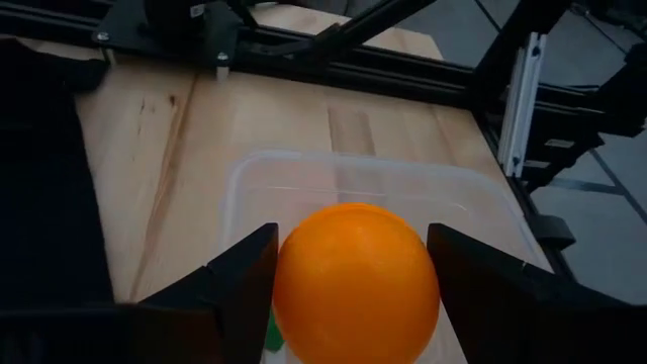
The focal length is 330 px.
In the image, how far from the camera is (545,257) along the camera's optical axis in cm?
28.9

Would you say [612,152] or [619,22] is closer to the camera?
[612,152]

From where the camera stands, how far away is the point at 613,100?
0.47m

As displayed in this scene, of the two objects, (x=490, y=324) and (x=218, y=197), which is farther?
(x=218, y=197)

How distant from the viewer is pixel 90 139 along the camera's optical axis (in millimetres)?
255

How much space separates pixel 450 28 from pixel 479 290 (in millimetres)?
3168

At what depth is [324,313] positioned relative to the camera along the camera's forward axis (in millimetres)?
88

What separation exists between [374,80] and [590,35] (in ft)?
15.04

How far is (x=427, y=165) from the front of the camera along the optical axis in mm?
334

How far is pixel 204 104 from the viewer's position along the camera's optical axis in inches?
12.20

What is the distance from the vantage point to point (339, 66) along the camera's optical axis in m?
0.38

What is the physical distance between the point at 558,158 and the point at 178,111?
51.6 centimetres

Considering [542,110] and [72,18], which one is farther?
[542,110]

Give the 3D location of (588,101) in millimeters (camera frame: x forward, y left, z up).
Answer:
(483, -393, 125)

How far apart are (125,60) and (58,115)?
10.7 cm

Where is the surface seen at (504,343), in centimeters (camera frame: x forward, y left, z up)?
(6.8, -3.8, -3.3)

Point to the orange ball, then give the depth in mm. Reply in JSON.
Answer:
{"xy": [357, 281], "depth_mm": 88}

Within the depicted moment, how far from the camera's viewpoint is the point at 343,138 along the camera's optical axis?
0.33 m
